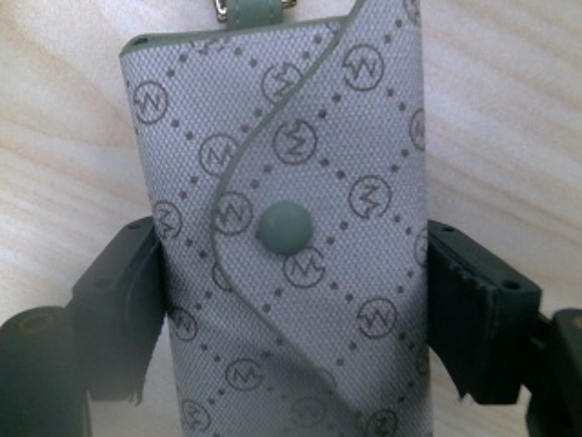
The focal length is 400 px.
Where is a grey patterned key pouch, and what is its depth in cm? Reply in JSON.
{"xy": [275, 108], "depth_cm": 6.8}
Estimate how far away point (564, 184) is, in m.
0.099
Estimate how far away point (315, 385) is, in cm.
7.8
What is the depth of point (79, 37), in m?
0.102
